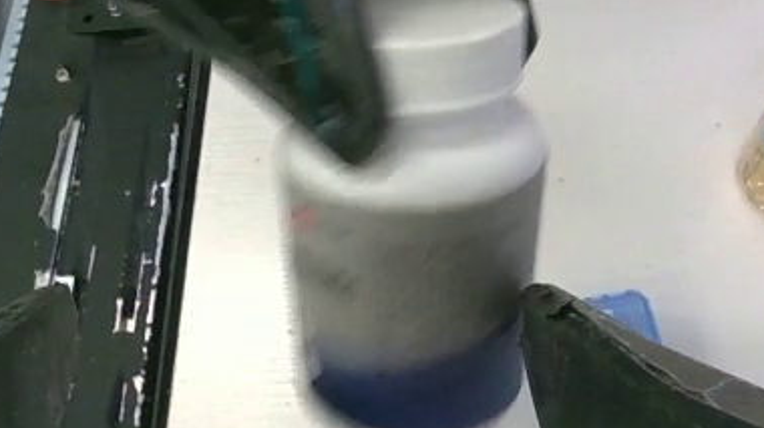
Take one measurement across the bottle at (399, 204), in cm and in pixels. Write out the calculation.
Actual size ≈ 4.5 cm
Edge pixels: (281, 191), (537, 220)
Apparent size = sqrt((537 - 281)^2 + (220 - 191)^2) = 258 px
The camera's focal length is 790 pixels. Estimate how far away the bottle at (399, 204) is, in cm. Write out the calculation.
Distance = focal length * actual size / apparent size = 790 * 4.5 / 258 = 13.8 cm
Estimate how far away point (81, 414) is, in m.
0.386
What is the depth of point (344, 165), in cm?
12.5
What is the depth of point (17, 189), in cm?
44.8
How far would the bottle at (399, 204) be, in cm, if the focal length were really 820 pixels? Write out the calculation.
Distance = focal length * actual size / apparent size = 820 * 4.5 / 258 = 14.3 cm
